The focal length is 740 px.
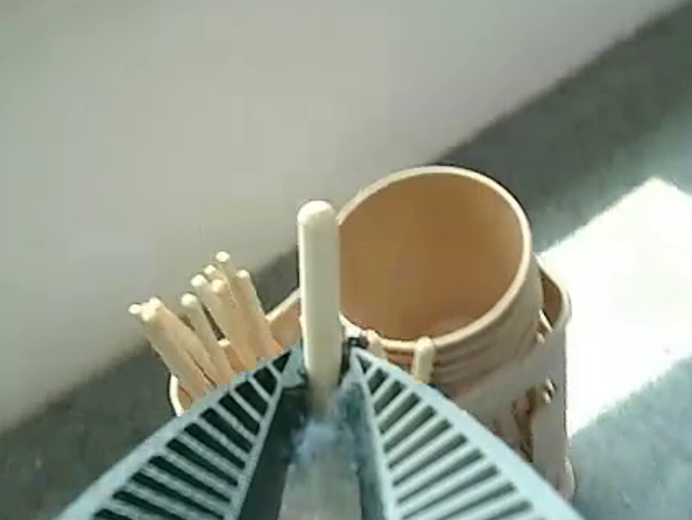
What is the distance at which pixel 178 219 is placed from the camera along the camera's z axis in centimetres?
46.4

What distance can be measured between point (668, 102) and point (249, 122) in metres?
0.307

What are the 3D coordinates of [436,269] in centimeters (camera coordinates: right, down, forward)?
(3.7, 0.4, 30.5)

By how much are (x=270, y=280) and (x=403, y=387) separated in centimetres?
40.3

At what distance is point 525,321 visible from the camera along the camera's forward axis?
0.259m

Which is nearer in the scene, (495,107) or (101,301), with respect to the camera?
(101,301)

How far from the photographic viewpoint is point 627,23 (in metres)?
0.575

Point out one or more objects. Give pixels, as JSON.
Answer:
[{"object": "held chopstick", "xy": [321, 277]}]

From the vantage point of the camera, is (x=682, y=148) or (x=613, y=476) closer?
(x=613, y=476)

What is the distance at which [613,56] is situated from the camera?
0.583 metres

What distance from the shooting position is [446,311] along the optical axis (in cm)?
32.3

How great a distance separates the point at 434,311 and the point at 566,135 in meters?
0.276

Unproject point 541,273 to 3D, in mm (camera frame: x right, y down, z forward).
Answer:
(76, 5, 289)

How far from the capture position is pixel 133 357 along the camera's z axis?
1.664 ft

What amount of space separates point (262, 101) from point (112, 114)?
8.9 cm

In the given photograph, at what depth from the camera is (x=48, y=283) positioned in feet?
1.459

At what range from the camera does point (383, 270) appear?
30.0cm

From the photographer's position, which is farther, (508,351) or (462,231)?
(462,231)
